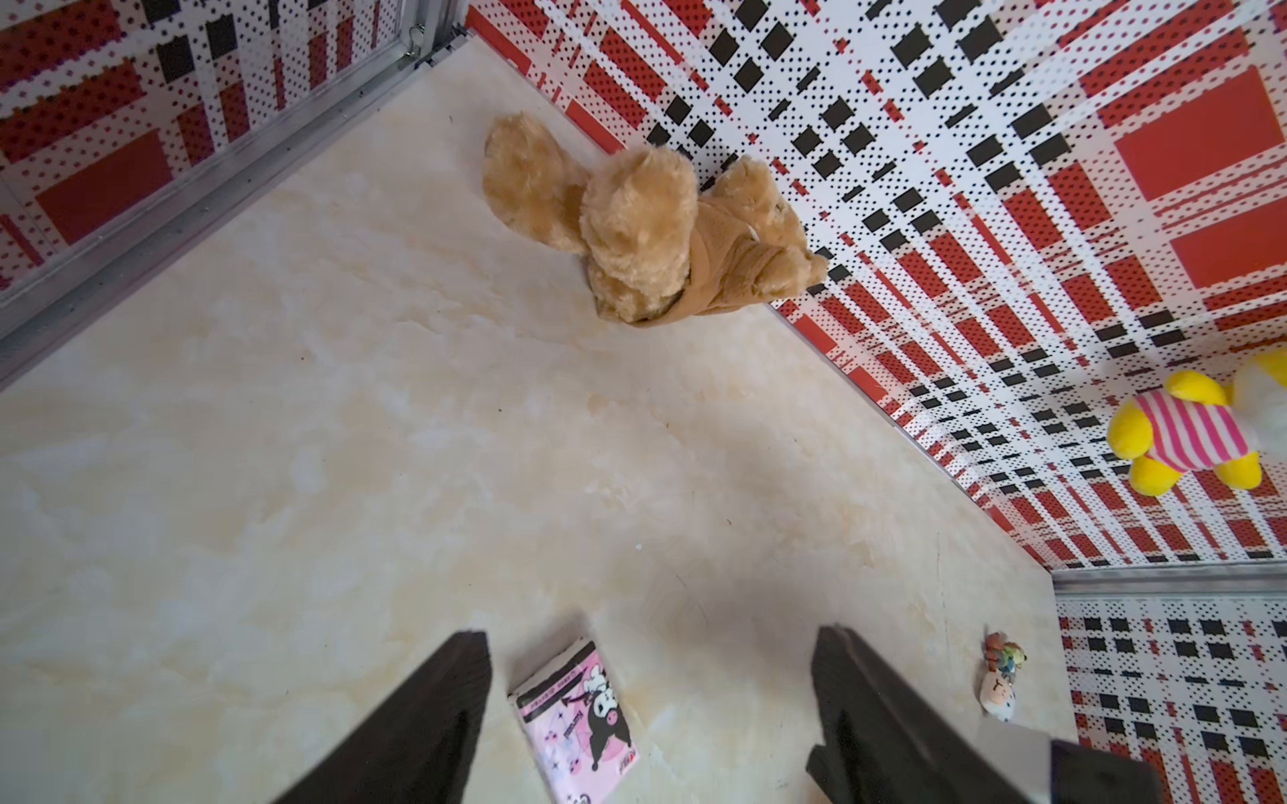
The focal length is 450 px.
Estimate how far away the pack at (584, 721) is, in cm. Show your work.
Actual size ≈ 5.4 cm
Edges: (531, 745), (619, 706)
Size in the image = √((619 − 531)² + (745 − 706)²) = 96 px
Distance from the camera = focal length × actual size / size in the image = 450 × 5.4 / 96 = 25.3 cm
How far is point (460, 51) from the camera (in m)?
0.41
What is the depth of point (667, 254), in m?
0.26
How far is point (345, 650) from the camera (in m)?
0.23
